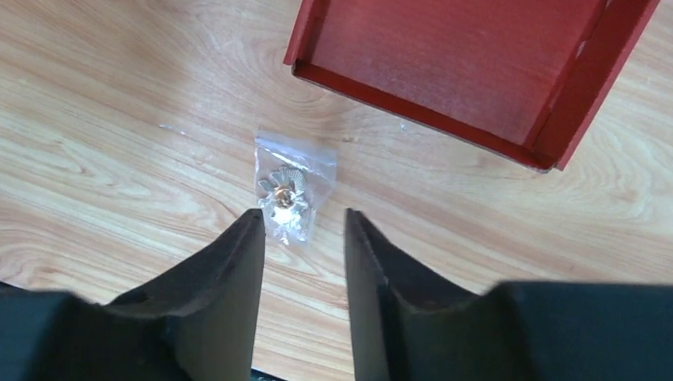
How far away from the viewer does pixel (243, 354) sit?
Approx. 108 mm.
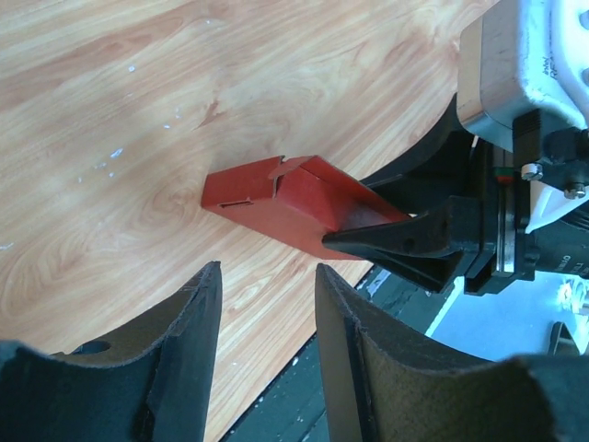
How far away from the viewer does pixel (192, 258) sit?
Approx. 272 mm.
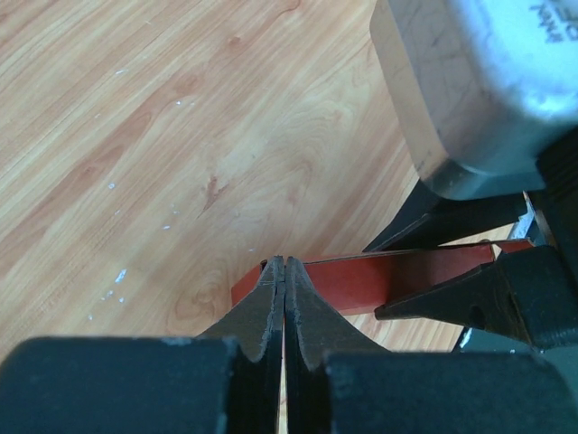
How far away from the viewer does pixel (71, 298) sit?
Approx. 213 mm.
